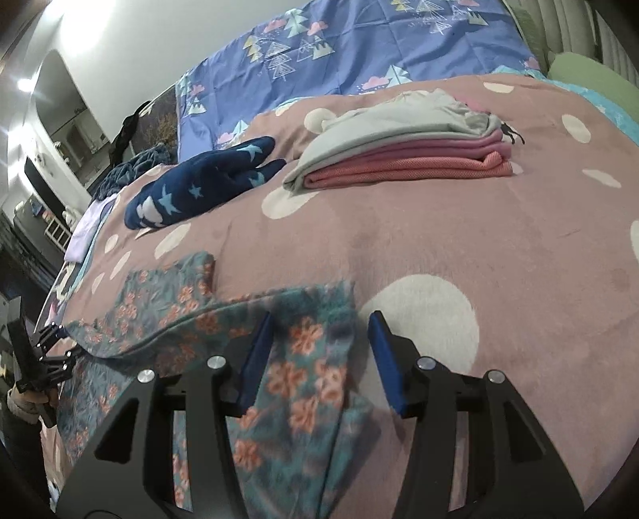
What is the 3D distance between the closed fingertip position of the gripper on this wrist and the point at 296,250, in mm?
61

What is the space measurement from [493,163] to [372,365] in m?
0.177

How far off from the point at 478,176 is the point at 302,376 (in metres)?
0.189

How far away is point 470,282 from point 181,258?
25.7 cm

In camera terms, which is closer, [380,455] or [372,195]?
[380,455]

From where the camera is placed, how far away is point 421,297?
11.9 centimetres

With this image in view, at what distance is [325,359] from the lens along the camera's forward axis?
0.339 ft

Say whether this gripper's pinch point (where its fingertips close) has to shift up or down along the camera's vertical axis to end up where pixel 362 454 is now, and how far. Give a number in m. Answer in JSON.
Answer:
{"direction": "down", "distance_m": 0.052}

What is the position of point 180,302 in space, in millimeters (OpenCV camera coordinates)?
(-123, 43, 186)

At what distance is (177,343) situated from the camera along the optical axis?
122mm

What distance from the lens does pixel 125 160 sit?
3.473ft

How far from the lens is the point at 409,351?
0.084m

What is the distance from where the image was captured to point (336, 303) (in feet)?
0.374

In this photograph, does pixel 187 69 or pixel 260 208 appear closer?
pixel 260 208

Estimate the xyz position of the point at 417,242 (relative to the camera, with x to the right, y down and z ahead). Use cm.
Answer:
(5.9, -0.7, 14.2)

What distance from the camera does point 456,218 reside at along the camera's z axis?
142mm

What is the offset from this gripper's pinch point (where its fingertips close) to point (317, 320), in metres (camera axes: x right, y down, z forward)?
(-0.003, -0.004, -0.014)

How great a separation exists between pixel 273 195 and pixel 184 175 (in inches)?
7.18

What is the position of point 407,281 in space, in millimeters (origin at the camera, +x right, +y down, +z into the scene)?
(48, 15, 128)

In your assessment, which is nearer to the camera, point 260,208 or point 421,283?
point 421,283

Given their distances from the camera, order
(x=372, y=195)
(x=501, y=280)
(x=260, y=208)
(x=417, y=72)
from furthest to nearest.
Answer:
1. (x=417, y=72)
2. (x=260, y=208)
3. (x=372, y=195)
4. (x=501, y=280)

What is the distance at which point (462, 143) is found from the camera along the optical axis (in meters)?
0.161

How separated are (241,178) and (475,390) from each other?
37.3 cm

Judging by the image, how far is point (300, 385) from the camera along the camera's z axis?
101mm

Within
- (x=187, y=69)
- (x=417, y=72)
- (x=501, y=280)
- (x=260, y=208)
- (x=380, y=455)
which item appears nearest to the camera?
(x=380, y=455)

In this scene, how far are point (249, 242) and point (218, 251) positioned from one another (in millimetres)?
37

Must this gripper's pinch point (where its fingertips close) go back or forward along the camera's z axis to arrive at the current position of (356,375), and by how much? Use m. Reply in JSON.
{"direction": "back", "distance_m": 0.023}
